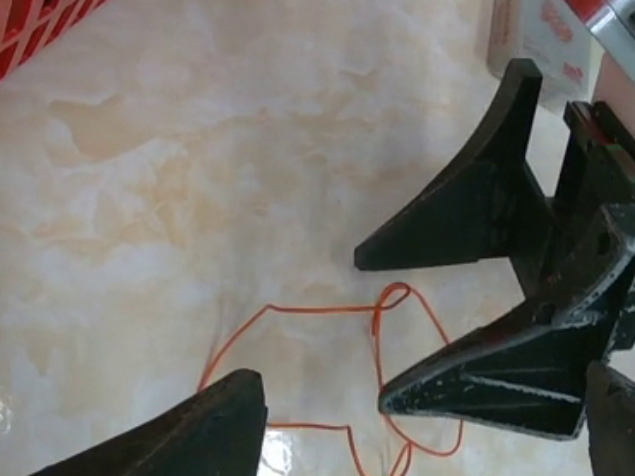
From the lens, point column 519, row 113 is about 0.291 m away.
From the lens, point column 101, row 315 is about 0.294 m away.
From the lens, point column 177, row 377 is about 0.301 m away.
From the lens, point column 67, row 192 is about 0.302 m away.
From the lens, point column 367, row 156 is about 0.378 m away.
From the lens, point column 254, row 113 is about 0.352 m away.
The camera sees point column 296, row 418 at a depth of 0.321 m.
